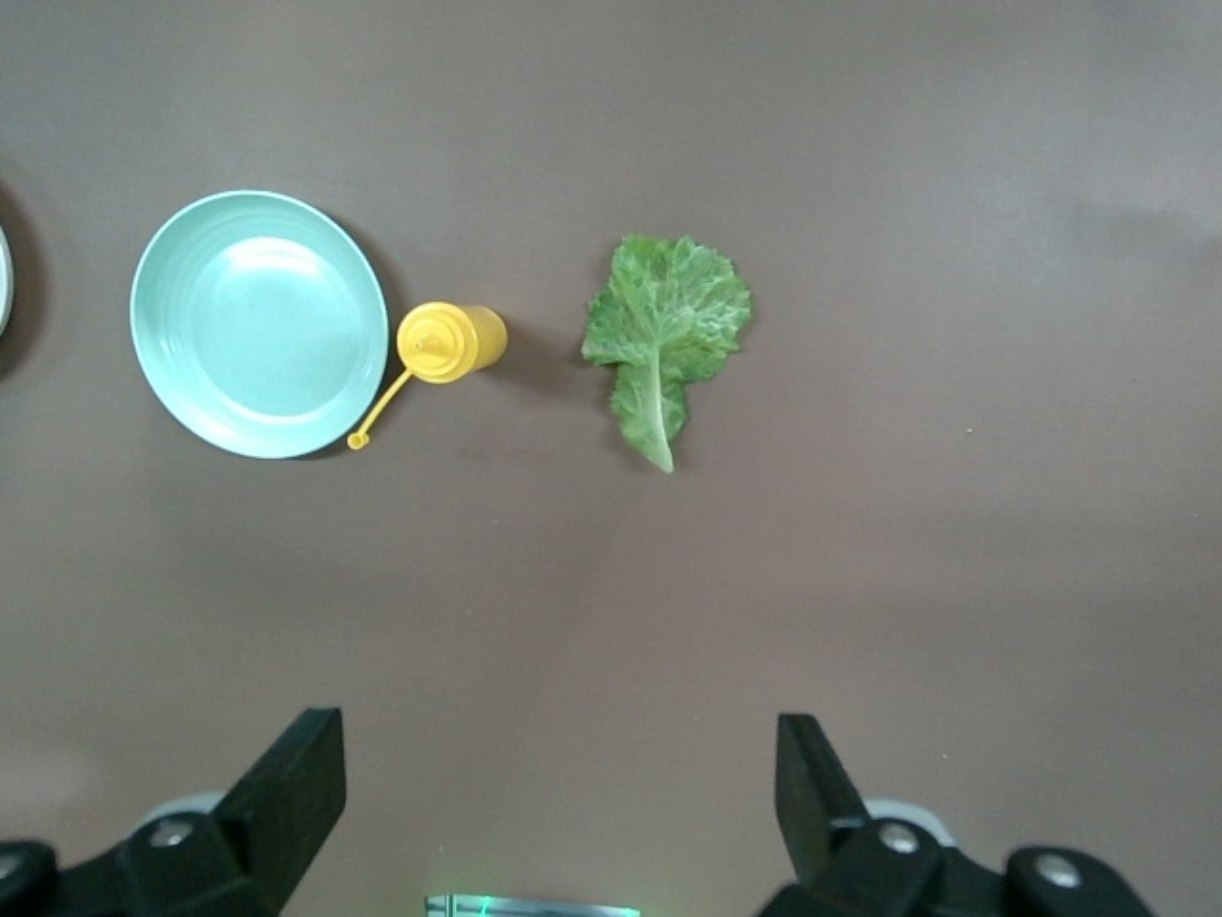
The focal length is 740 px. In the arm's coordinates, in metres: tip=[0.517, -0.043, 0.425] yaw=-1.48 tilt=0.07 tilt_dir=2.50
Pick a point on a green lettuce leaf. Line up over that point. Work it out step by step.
Green lettuce leaf: at (673, 310)
Going straight down, the gripper lands at: (623, 445)
Offset right in the picture ~ 0.039 m
Offset up in the picture ~ 0.104 m
Picture right, in the arm's axes = (cos(yaw), sin(yaw)) = (cos(-1.48), sin(-1.48)) = (0.091, -0.996)
Picture up, in the arm's axes = (-sin(yaw), cos(yaw)) = (0.996, 0.091)
Move = offset right * picture right + offset up * picture up = 0.039 * (0.091, -0.996) + 0.104 * (0.996, 0.091) = (0.107, -0.029) m
New position = tip + move = (0.517, -0.043) + (0.107, -0.029) = (0.624, -0.072) m
Length of the move = sqrt(0.107**2 + (-0.029)**2) = 0.111 m
Already lined up (within 0.02 m)? 0.111 >= 0.02, so no
